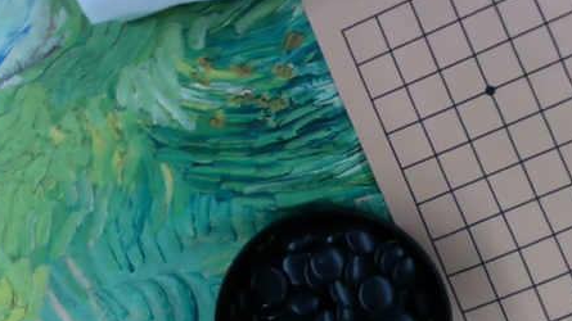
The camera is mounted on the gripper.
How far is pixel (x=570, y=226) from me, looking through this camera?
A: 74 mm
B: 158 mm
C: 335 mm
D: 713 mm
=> C
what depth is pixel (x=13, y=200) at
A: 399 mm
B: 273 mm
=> A
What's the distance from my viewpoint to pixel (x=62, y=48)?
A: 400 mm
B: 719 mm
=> A
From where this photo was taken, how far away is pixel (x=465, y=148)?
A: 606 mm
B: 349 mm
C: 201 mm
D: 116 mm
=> B
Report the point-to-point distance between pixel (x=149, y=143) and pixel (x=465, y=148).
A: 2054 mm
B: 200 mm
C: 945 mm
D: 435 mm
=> B
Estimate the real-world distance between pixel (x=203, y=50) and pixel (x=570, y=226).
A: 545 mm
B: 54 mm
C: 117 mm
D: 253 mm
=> D
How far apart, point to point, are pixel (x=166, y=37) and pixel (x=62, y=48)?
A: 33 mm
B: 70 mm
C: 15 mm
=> B
